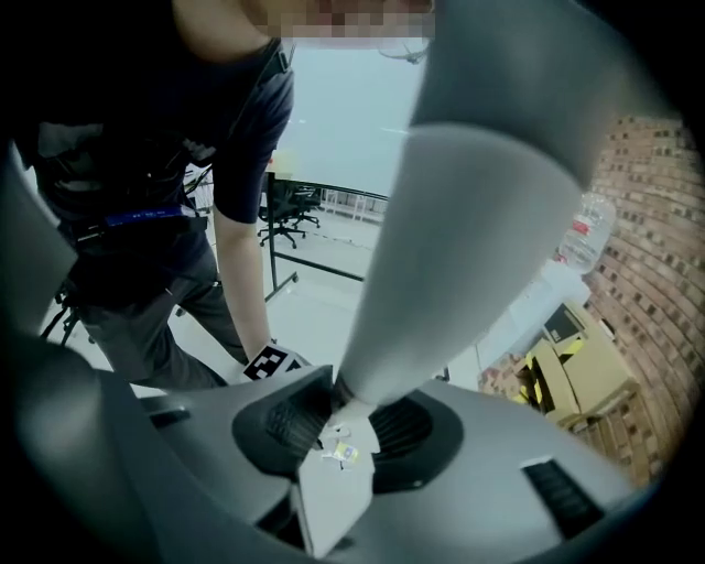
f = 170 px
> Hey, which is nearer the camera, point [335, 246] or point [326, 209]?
point [335, 246]
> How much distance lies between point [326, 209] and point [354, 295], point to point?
approx. 289 cm
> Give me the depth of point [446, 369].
approx. 82 cm
